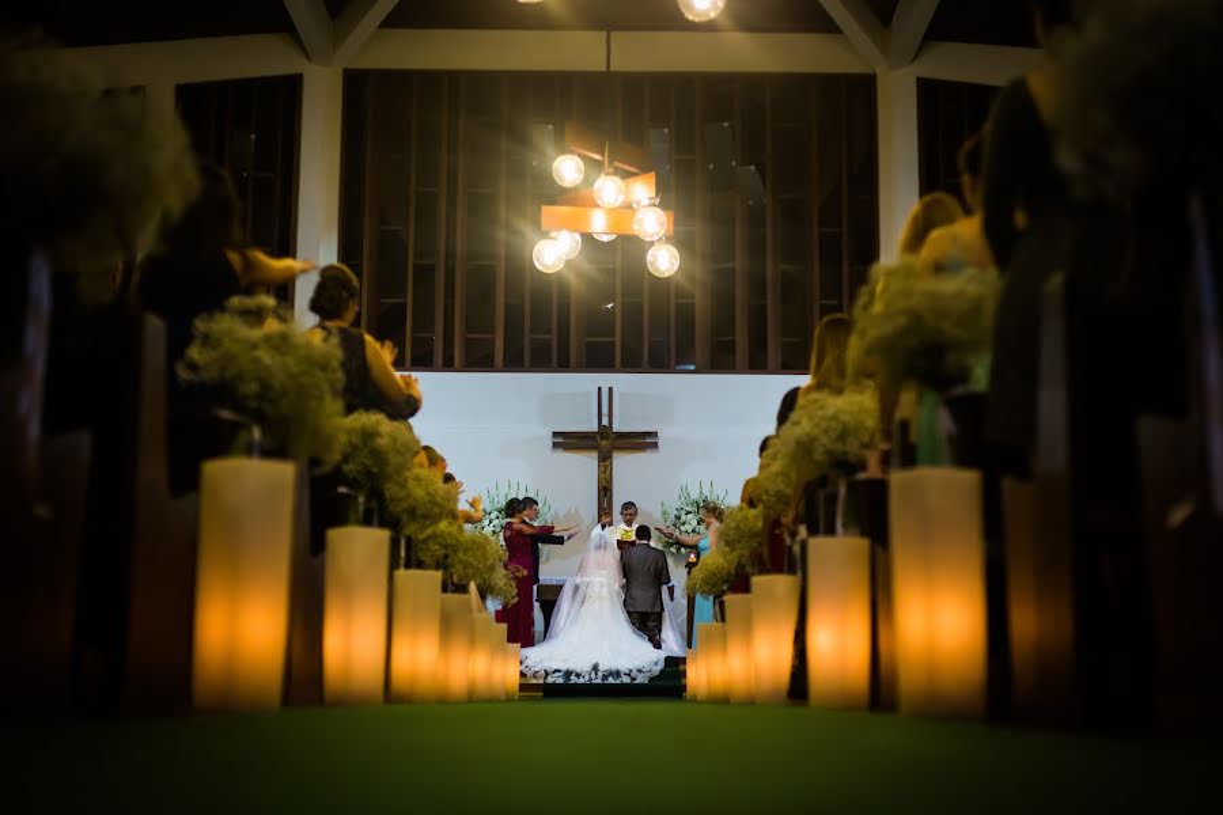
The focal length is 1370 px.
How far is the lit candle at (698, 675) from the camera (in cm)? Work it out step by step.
Edge pixels: (697, 649), (697, 700)
Actual span ≈ 26.5 cm
Span in the image = 700 - 649 = 51 px
Depth = focal length * actual span / span in the image = 1370 * 26.5 / 51 = 711.9 cm
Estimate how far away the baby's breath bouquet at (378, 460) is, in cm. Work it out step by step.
Edge pixels: (378, 413), (378, 504)
Actual span ≈ 29.2 cm
Span in the image = 504 - 413 = 91 px
Depth = focal length * actual span / span in the image = 1370 * 29.2 / 91 = 439.6 cm
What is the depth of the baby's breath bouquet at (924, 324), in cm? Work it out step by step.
Edge pixels: (851, 326), (993, 326)
Actual span ≈ 31.2 cm
Span in the image = 993 - 851 = 142 px
Depth = focal length * actual span / span in the image = 1370 * 31.2 / 142 = 301.0 cm
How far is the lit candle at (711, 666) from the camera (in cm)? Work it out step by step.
Edge pixels: (710, 623), (713, 701)
Actual span ≈ 35.5 cm
Span in the image = sqrt((713 - 710)^2 + (701 - 623)^2) = 78 px
Depth = focal length * actual span / span in the image = 1370 * 35.5 / 78 = 623.5 cm
